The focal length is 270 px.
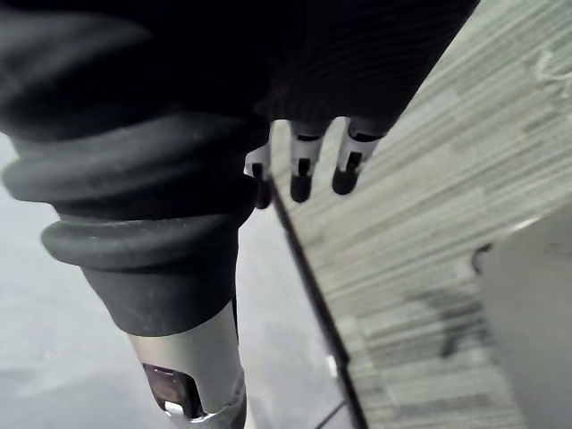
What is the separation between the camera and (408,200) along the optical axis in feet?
2.013

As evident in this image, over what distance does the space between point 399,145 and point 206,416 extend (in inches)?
26.53

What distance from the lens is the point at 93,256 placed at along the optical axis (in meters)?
0.054

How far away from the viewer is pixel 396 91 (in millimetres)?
82

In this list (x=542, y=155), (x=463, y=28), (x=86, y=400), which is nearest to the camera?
(x=86, y=400)

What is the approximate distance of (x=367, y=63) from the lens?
67mm

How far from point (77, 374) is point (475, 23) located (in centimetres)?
88.7

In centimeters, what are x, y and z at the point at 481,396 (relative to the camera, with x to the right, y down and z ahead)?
(38.3, 32.1, 51.6)

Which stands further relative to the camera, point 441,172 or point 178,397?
point 441,172

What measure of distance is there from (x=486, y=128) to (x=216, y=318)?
2.177 feet

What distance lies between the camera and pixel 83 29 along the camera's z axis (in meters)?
0.037

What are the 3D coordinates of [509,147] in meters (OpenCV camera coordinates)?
(0.434, -0.149, 0.512)

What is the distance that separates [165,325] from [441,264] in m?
0.622

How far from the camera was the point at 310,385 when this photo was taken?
21.83 inches

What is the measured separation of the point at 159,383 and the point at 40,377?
0.989ft

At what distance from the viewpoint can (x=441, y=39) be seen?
0.218ft

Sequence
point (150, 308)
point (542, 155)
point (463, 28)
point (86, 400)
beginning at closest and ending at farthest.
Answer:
1. point (150, 308)
2. point (86, 400)
3. point (542, 155)
4. point (463, 28)

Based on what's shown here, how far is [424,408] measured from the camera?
571mm

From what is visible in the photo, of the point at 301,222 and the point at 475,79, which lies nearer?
the point at 475,79

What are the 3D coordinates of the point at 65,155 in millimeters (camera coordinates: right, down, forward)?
(-36, -12, 47)

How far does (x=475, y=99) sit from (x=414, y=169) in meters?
0.170

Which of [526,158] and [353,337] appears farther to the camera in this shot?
[353,337]

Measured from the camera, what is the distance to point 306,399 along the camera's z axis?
52.5 centimetres
